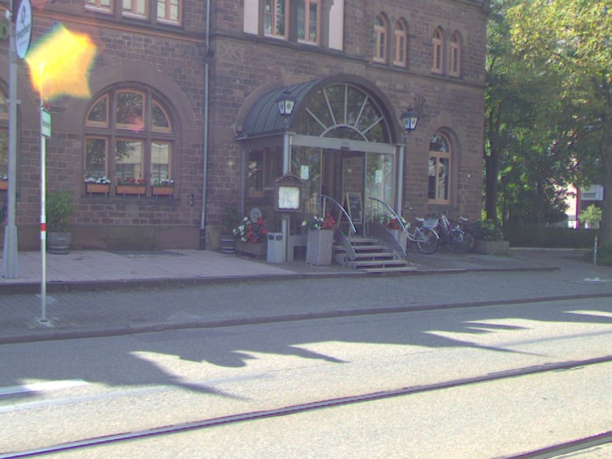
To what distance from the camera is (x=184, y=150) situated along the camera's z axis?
16138 millimetres

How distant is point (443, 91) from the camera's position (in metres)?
22.2

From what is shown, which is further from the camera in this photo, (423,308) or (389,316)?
(423,308)

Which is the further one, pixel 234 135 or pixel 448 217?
pixel 448 217

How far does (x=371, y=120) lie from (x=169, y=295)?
841cm

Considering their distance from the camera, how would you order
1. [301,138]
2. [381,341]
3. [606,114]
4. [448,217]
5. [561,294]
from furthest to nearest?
[606,114] → [448,217] → [301,138] → [561,294] → [381,341]

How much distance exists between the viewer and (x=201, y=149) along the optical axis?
1625 cm

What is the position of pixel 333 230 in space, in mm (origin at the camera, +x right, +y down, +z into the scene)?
(587, 18, 15457)

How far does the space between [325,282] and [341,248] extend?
217 centimetres

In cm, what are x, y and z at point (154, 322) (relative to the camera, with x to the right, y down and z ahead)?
(-202, 120, 859)

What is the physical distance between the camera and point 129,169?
15.7 m

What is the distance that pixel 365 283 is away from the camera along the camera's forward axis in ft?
43.8

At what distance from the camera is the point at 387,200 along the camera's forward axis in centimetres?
1730

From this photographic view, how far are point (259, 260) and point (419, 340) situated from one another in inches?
261

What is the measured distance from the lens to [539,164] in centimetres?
3409

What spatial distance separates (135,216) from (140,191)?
61 centimetres

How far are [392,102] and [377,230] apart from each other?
5887 millimetres

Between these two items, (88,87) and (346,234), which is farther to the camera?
(346,234)

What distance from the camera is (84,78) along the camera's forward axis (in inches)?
566

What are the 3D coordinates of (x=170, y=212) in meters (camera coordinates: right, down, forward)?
(-3.38, -0.42, 15.97)

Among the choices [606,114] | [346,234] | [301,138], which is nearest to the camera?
[301,138]

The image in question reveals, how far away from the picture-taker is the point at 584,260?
22.3m

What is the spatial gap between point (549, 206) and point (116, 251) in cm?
3729
